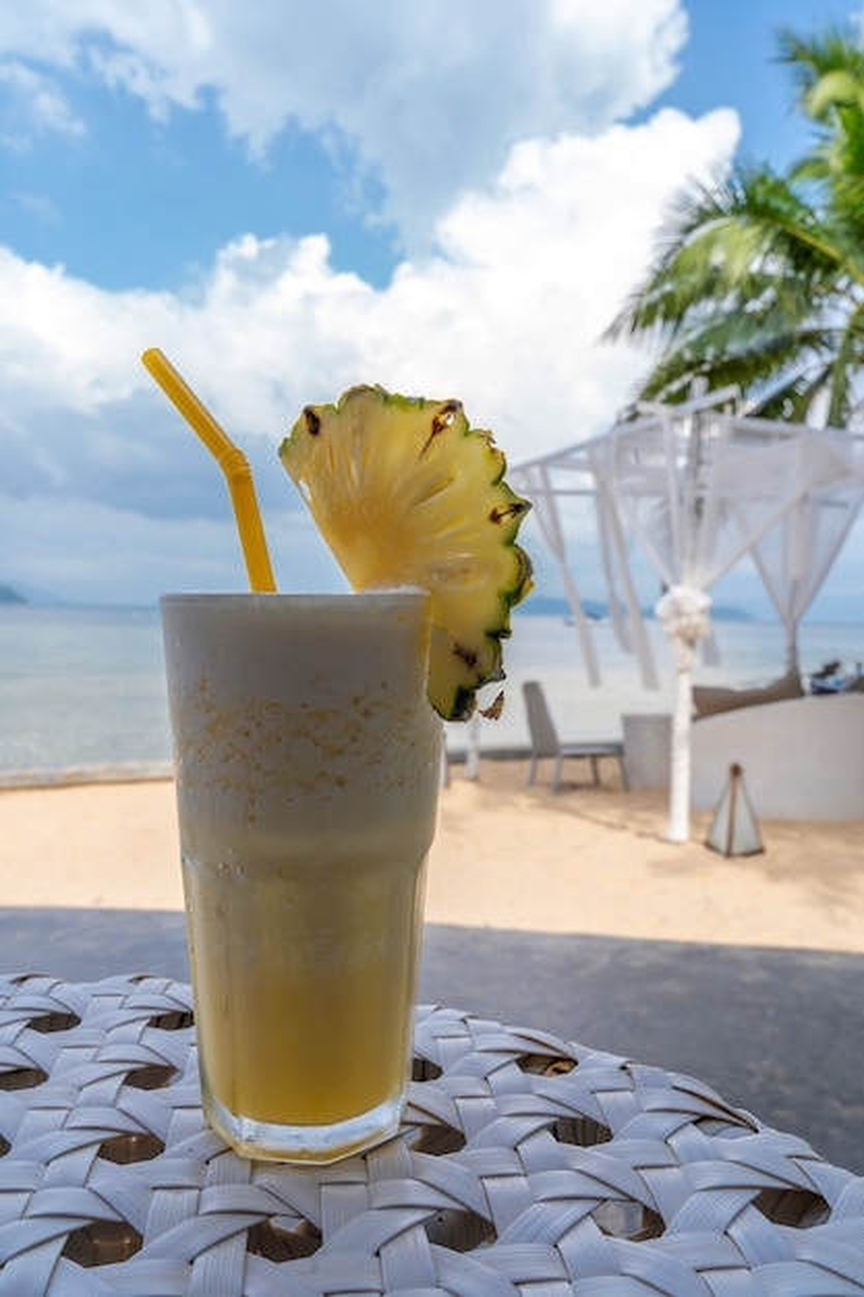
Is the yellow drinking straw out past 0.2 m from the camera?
yes
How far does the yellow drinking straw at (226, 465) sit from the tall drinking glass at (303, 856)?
0.117 m
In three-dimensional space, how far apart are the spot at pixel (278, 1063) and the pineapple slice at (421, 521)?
0.154 m
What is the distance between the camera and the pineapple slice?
0.340 m
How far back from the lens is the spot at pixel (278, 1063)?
0.358 m
